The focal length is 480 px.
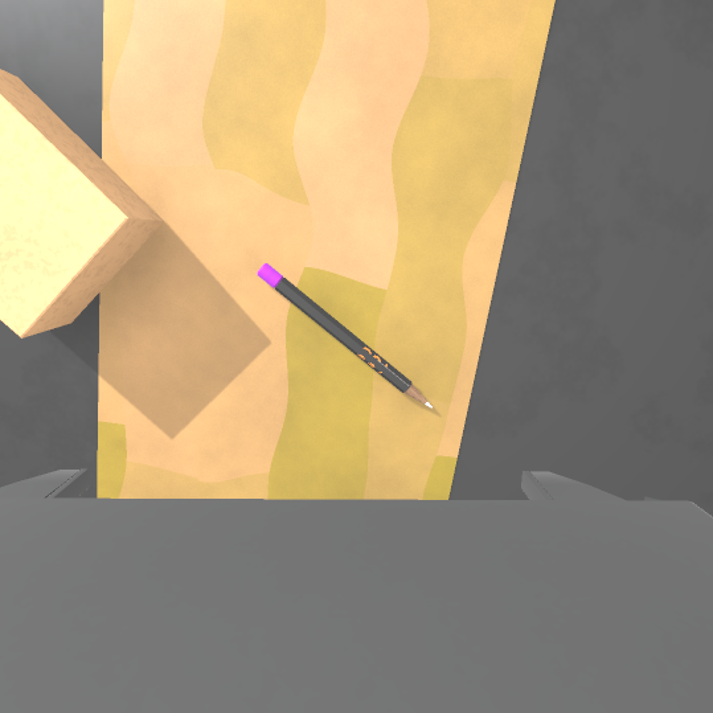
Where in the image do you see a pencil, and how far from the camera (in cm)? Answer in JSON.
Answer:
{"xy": [339, 332], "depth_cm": 29.0}

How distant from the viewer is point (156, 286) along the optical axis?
0.291 meters

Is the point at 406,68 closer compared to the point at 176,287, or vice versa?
the point at 406,68

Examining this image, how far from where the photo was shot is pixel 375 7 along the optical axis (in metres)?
0.255

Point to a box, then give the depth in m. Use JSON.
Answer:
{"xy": [48, 212], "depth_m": 0.235}

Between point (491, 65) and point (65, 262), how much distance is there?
250 mm

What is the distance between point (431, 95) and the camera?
26.6 centimetres

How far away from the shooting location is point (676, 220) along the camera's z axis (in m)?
0.284

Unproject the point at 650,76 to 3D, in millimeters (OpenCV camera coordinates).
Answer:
(163, -156, 265)

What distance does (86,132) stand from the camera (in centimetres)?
27.1

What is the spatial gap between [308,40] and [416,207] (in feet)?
0.348

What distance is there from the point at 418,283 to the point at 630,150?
14.1 centimetres

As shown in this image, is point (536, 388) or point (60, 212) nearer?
point (60, 212)

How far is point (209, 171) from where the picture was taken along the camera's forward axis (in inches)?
10.84

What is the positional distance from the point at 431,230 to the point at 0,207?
0.226 meters

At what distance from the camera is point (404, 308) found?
296 millimetres

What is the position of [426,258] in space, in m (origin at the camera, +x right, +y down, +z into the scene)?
(0.042, -0.060, 0.288)

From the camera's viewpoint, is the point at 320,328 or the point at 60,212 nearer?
the point at 60,212

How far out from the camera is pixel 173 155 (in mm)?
273
